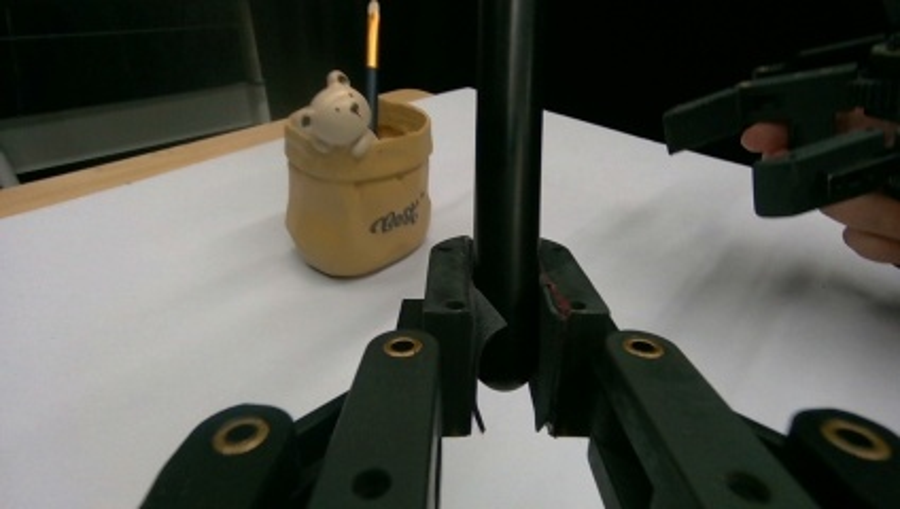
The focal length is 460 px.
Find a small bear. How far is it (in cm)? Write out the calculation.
Location: (336, 117)
Edge pixels: (316, 96), (367, 147)
Span in pixels = √((367 - 316)² + (147 - 96)²) = 72 px
Physical span ≈ 3.1 cm
Distance = focal length × physical span / span in pixels = 460 × 3.1 / 72 = 19.8 cm
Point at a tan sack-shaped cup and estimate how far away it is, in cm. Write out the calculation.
Location: (357, 219)
Edge pixels: (289, 187), (427, 187)
Span in pixels = 427 - 289 = 138 px
Physical span ≈ 7.4 cm
Distance = focal length × physical span / span in pixels = 460 × 7.4 / 138 = 24.7 cm
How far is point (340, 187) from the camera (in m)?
0.226
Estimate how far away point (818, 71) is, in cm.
22.1
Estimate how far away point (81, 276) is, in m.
0.248
